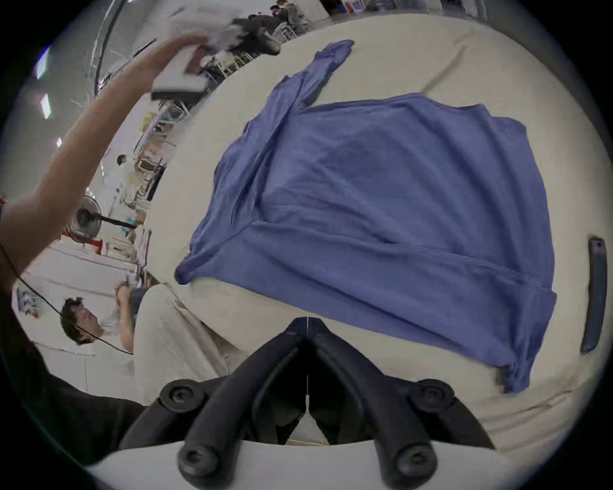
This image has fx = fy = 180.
[request] camera-to-pixel (367, 121) minus camera-to-pixel (462, 246)? Measure in mm. Return JSON.
[reply] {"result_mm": 74}
[request] Out of pixel (210, 186) and pixel (336, 175), which one is the farther away? Return JSON.
[reply] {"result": "pixel (210, 186)"}
[request] I'd like the distance from the camera to pixel (366, 221). Measure in mm. Return JSON.
[reply] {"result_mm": 191}
[request] Which is farther out, pixel (178, 167) or pixel (399, 113)? Return JSON.
[reply] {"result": "pixel (178, 167)"}
[request] Pixel (462, 246) from pixel (210, 186), distance? Measure in mm. Return JSON.
[reply] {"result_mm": 477}
[request] Calculate the distance from pixel (178, 167) to pixel (366, 221). Measure in mm. Return JSON.
[reply] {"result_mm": 840}
